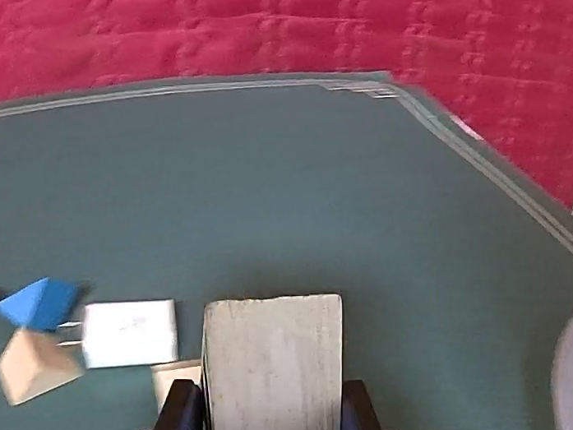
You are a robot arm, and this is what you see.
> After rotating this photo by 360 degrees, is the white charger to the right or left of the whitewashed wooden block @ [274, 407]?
left
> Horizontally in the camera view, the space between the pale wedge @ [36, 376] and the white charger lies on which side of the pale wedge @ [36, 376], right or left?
right
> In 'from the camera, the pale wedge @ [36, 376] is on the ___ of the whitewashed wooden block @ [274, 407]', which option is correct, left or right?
left
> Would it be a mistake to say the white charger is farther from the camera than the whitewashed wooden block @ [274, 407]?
no
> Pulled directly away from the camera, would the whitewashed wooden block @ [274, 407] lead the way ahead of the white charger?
no
